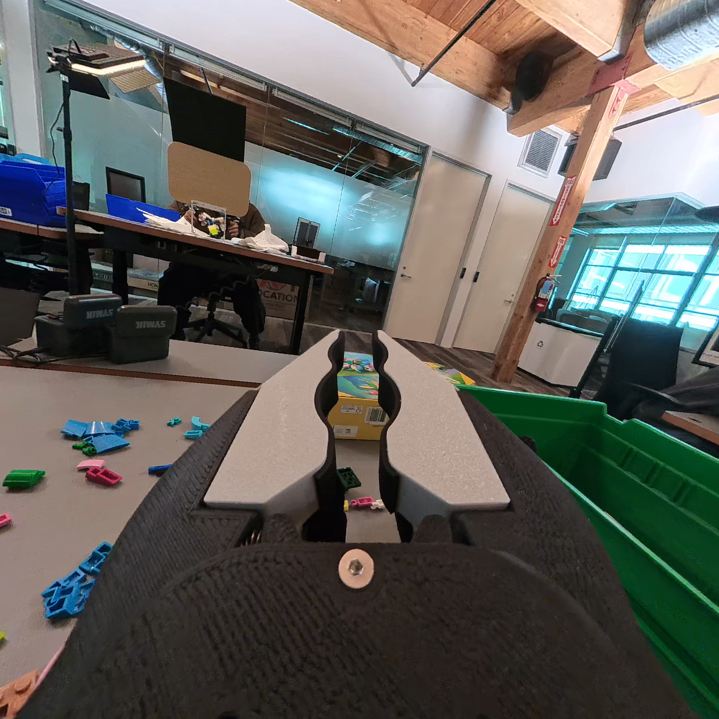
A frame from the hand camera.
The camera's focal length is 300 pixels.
Depth of the spot at pixel (x=592, y=56) from the viewer?
[A] 9.4 ft
[B] 6.4 ft
-> [A]
How much further away from here is the spot at pixel (x=664, y=161) than the spot at pixel (x=288, y=372)?
[A] 30.7 ft
[B] 10.9 ft
[C] 18.3 ft
-> [B]
How far back from the lens is the spot at pixel (x=196, y=146)?
[A] 10.0 ft
[B] 6.5 ft
[C] 2.8 ft
[D] 4.3 ft
-> [D]
How far does the spot at pixel (x=478, y=384) lie from the point of view of this shot?
[A] 20.0 ft
[B] 5.7 ft
[C] 3.0 ft
[D] 10.7 ft
-> [D]
I need to know: is the spot at pixel (x=423, y=581) over 0.07 ft from the camera?
[A] Yes
[B] No
-> [A]
